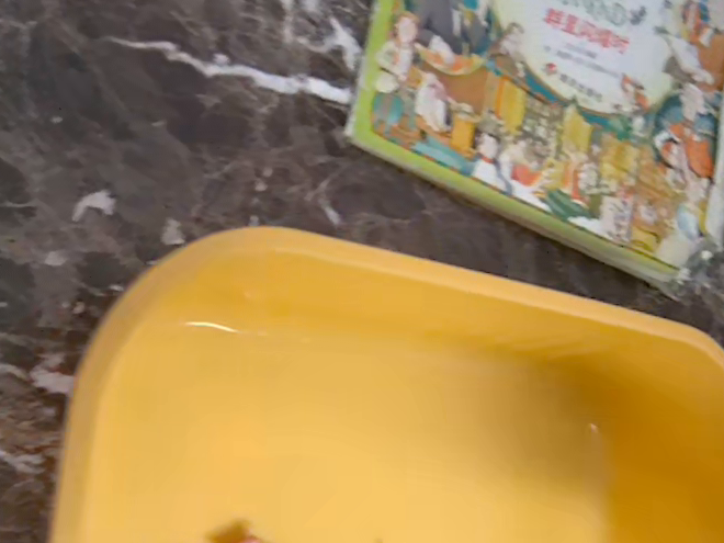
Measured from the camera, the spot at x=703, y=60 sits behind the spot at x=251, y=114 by 0.11 m.
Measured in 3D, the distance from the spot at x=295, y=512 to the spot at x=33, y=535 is 0.08 m.
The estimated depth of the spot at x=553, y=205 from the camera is 0.31 m.
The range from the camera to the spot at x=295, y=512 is 0.24 m.
